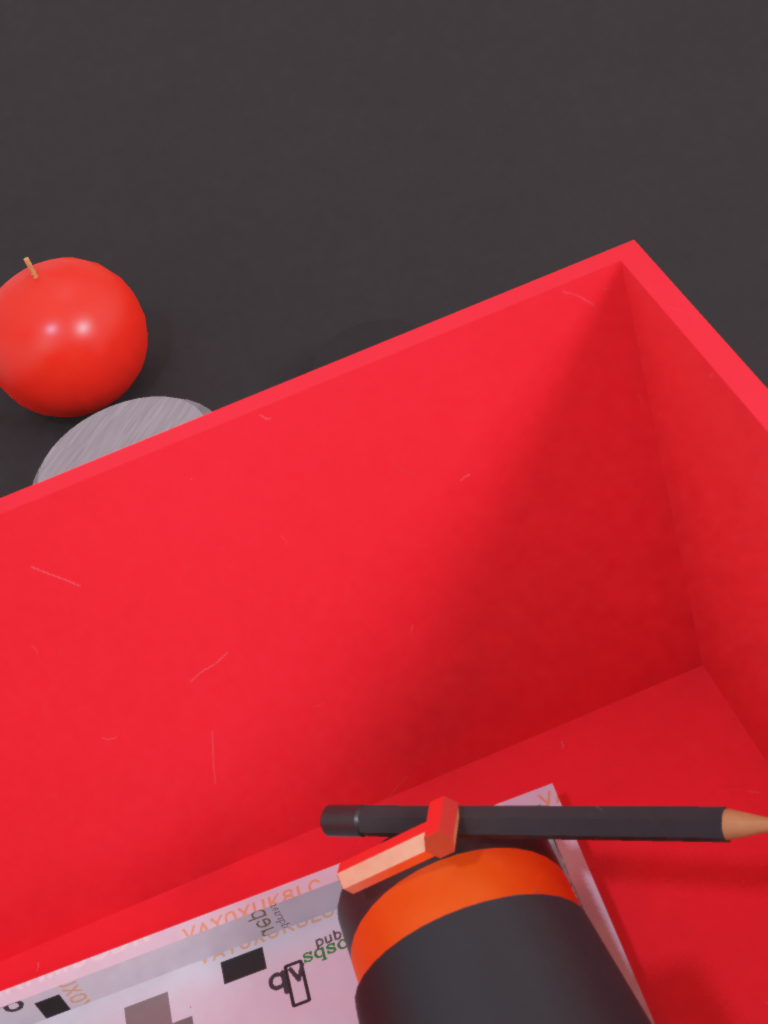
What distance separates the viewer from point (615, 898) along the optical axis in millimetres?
466

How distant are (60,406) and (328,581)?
298mm

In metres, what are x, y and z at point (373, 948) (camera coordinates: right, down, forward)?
(-0.003, 0.116, 0.408)

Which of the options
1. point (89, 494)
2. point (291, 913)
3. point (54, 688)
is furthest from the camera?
point (291, 913)

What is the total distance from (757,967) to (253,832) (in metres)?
0.167

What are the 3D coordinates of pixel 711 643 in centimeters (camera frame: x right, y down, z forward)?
(10.6, 4.2, 49.6)

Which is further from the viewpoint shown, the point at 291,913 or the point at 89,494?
the point at 291,913

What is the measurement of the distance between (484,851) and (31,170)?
0.669m

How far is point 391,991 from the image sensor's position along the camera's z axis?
313 mm

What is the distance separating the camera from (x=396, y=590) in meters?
0.463

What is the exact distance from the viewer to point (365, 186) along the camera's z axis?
32.62 inches

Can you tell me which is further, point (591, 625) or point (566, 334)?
point (591, 625)

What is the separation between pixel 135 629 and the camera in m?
0.443

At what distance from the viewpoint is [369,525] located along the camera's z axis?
44.5 cm

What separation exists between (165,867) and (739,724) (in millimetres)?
194

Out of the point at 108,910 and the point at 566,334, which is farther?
the point at 108,910

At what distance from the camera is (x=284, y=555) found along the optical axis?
44.3cm

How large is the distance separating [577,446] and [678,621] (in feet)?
0.291

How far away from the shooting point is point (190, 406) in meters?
0.505

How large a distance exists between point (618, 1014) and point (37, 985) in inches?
9.45

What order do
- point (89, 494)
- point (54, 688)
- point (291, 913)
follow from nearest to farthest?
1. point (89, 494)
2. point (54, 688)
3. point (291, 913)

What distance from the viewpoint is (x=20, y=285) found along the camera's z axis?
27.75 inches

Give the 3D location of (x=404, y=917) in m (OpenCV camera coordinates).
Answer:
(0.005, 0.106, 0.403)
